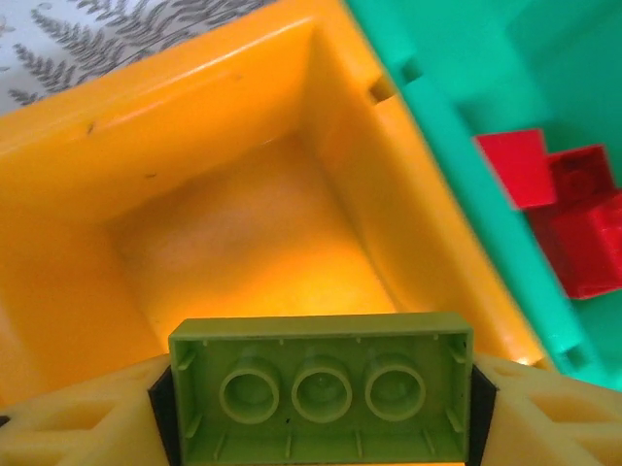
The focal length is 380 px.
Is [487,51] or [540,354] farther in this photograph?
[487,51]

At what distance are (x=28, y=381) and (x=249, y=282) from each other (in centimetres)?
8.7

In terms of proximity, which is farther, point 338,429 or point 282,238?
point 282,238

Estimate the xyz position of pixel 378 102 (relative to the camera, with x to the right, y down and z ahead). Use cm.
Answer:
(1.7, -3.5, 10.2)

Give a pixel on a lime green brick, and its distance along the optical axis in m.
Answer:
(321, 380), 0.082 m

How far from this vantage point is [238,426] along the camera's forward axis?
0.084 meters

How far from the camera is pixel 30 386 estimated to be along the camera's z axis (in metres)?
0.091

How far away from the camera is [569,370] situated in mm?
99

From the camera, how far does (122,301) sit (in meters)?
0.157

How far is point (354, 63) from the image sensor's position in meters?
0.102

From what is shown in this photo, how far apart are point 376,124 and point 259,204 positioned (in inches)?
3.21

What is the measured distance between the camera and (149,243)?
0.164 m

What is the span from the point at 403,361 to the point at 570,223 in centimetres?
11.8

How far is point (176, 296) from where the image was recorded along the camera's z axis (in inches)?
6.43

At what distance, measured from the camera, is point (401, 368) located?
78mm

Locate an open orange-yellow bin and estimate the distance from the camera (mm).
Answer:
(244, 223), 169 mm

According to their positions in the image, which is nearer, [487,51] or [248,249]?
[248,249]

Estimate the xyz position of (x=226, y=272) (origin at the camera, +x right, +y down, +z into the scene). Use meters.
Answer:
(-0.038, 0.017, 0.167)

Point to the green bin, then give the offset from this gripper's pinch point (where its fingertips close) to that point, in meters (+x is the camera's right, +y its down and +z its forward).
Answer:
(457, 146), offset (0.037, -0.058, 0.008)

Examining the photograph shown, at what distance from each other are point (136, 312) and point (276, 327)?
10.5 cm
